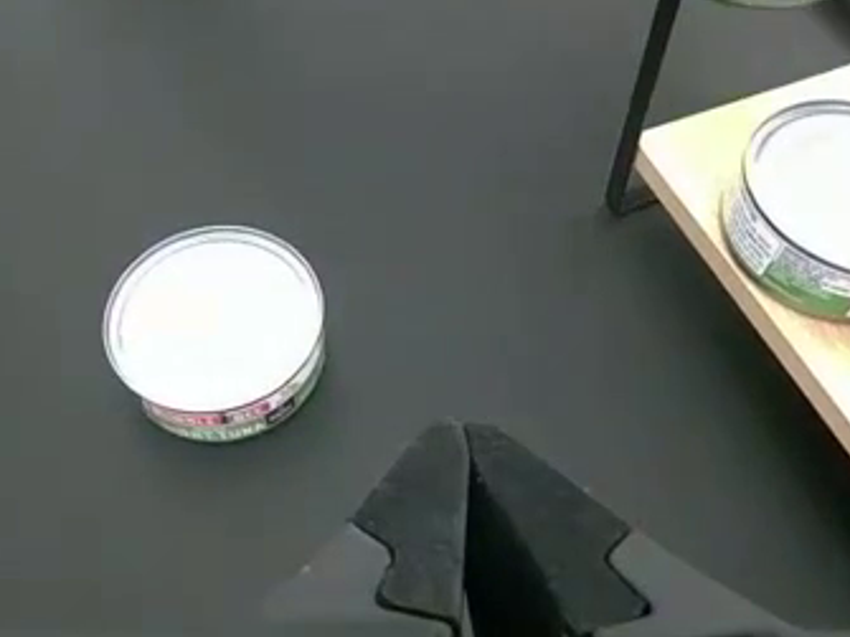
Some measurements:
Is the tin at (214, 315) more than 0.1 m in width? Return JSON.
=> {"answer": false}
